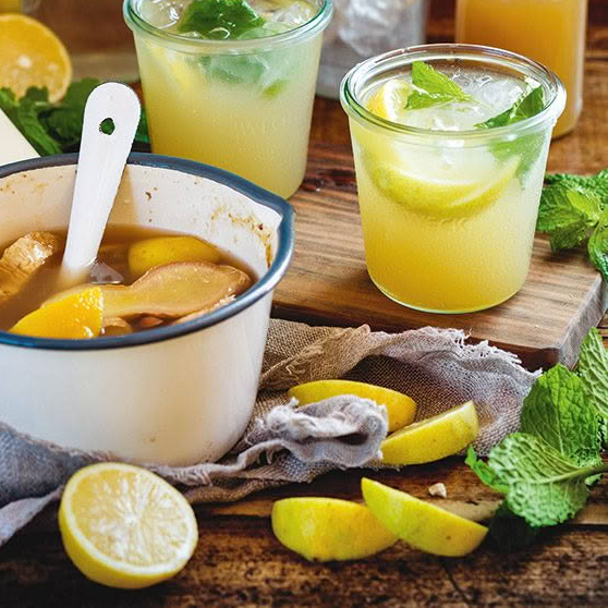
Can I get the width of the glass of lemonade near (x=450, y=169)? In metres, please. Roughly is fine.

The physical width of the glass of lemonade near (x=450, y=169) comes out to 0.08 m.

